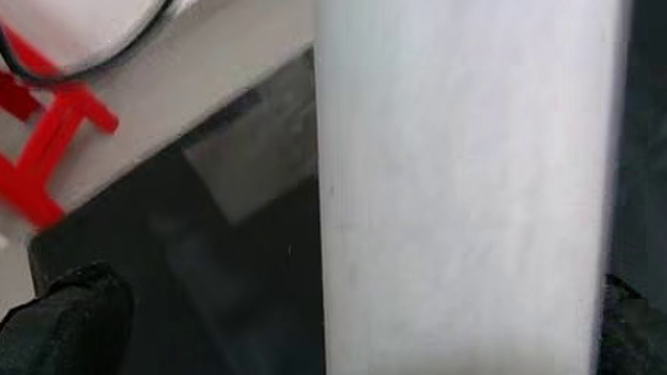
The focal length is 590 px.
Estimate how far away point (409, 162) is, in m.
0.062
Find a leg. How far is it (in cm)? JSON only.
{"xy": [464, 245], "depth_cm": 6.2}
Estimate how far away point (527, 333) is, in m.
0.064
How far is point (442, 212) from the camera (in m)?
0.062
